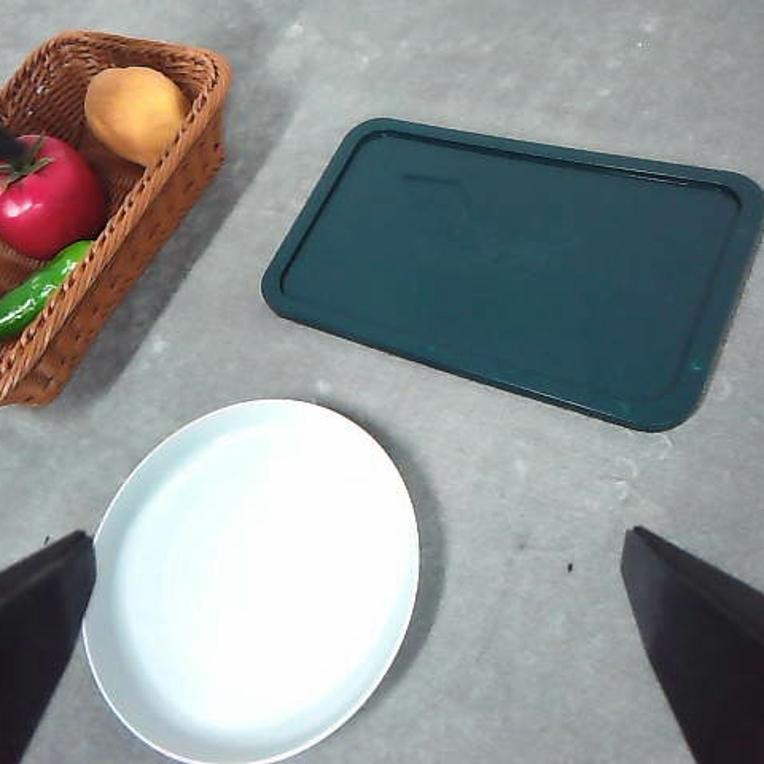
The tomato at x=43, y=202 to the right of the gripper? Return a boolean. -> False
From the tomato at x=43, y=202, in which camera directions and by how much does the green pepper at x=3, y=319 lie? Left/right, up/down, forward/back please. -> 0.9 inches to the left, 3.1 inches down, 0.4 inches back
